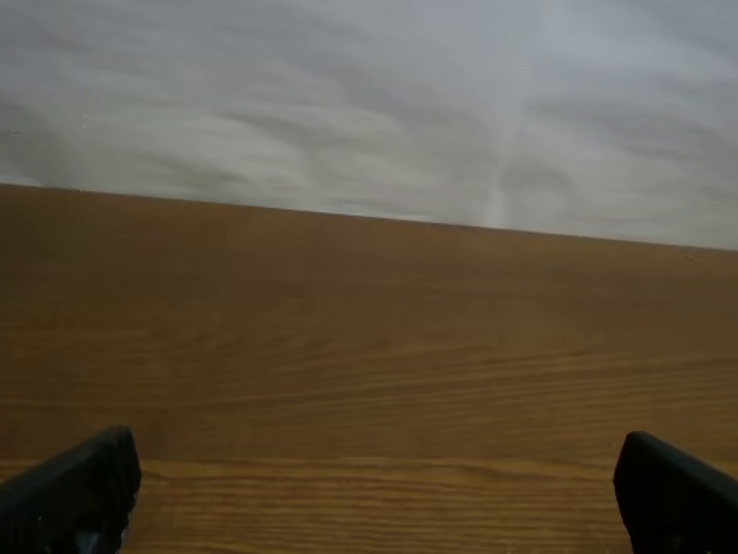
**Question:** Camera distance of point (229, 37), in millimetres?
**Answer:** Roughly 529 millimetres.

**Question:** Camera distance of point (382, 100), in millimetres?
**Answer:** Roughly 580 millimetres.

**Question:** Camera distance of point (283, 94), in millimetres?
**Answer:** Roughly 565 millimetres.

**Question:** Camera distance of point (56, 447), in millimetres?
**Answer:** Roughly 288 millimetres.

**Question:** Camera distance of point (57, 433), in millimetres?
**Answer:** Roughly 297 millimetres.

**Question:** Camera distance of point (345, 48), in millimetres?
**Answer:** Roughly 546 millimetres.

